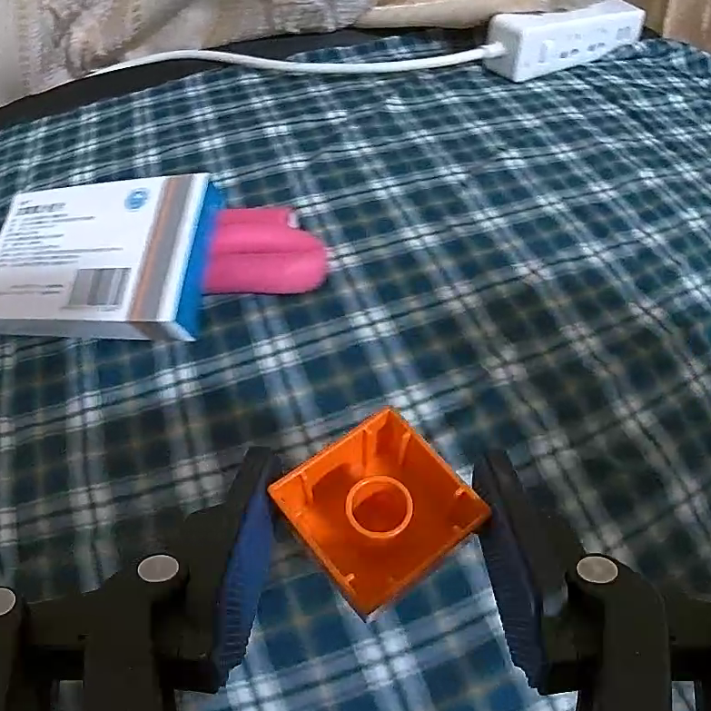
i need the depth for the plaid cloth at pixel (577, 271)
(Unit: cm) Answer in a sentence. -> The camera is separated from the plaid cloth at pixel (577, 271) by 24.0 centimetres.
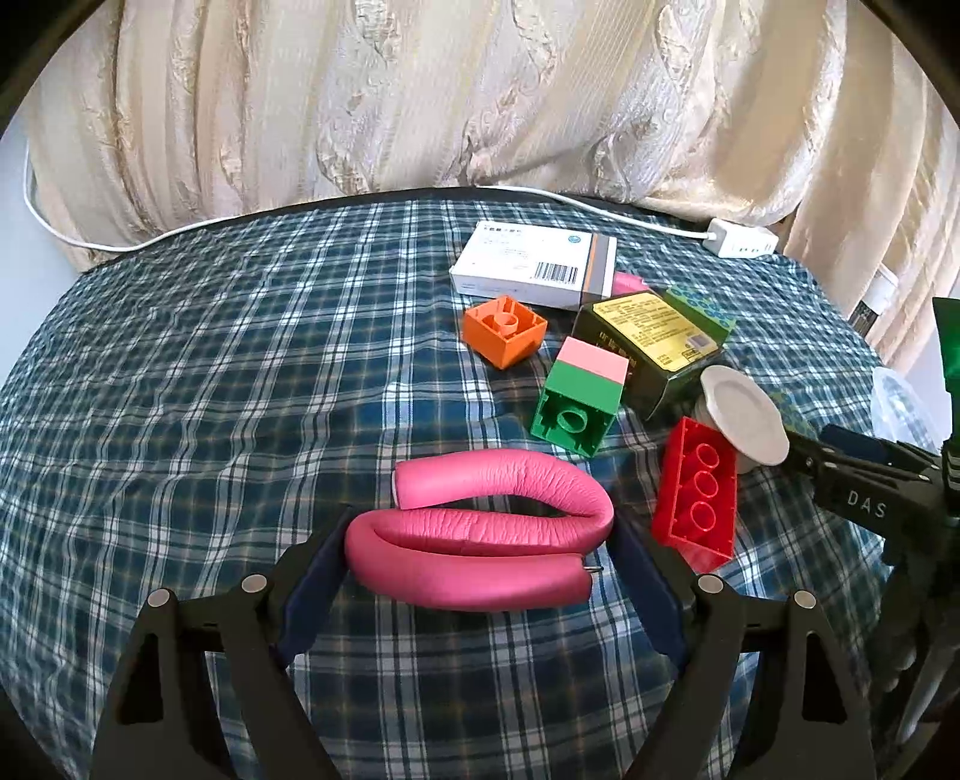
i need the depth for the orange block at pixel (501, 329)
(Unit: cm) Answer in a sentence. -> The camera is separated from the orange block at pixel (501, 329) by 18.6 centimetres.
